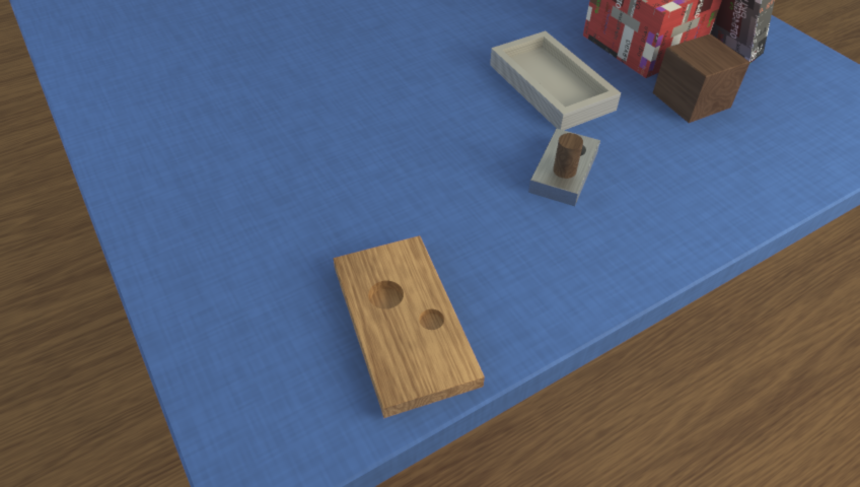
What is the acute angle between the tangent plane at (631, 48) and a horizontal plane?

Around 90 deg

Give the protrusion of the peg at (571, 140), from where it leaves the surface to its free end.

Around 3.1cm

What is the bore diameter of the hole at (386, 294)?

Around 2.4cm

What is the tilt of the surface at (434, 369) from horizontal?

Around 0 deg

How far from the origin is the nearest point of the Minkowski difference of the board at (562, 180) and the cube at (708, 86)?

Around 9.7cm

